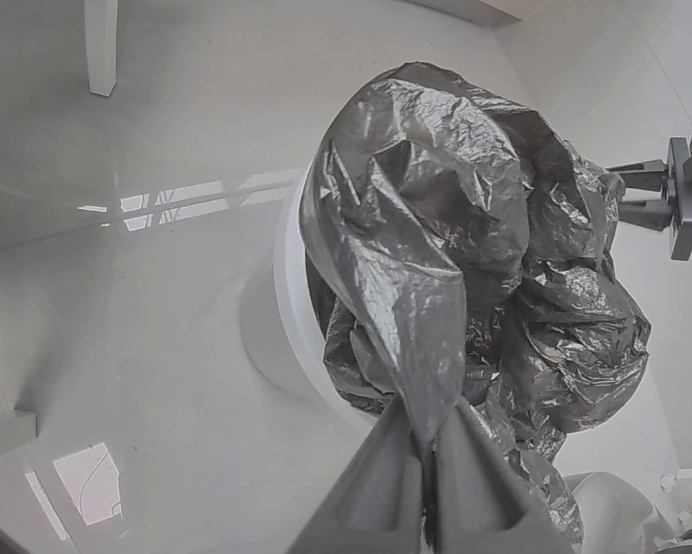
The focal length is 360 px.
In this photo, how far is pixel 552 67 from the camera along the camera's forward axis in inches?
32.65

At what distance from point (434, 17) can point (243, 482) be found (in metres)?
1.05

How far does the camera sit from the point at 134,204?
370 mm

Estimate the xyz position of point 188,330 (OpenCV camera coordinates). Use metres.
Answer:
(-0.164, 0.058, 0.372)

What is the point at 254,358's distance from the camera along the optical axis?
39.5 centimetres

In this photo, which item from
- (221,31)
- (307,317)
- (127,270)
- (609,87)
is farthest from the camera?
(609,87)

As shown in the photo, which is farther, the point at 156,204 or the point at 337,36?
the point at 337,36

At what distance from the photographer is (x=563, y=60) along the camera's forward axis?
2.603 feet

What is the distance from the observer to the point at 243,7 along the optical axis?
487mm

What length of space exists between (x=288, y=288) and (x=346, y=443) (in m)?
0.31

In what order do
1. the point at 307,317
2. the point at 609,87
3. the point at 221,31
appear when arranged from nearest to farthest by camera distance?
1. the point at 307,317
2. the point at 221,31
3. the point at 609,87

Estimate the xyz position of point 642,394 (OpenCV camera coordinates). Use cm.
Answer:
(83.0, 38.7, 80.8)

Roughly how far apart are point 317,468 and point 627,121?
1.07m

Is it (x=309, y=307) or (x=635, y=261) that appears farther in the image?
(x=635, y=261)

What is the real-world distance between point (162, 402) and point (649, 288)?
3.798ft

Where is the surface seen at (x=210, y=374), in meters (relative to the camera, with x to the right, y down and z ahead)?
(-0.142, 0.102, 0.371)

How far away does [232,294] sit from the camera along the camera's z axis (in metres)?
0.40

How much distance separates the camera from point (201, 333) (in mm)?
377

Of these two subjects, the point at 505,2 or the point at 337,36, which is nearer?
the point at 337,36

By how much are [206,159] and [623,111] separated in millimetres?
1024

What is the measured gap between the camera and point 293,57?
51.5 cm

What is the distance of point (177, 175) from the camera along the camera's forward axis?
399mm

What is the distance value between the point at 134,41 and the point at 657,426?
1.55 meters
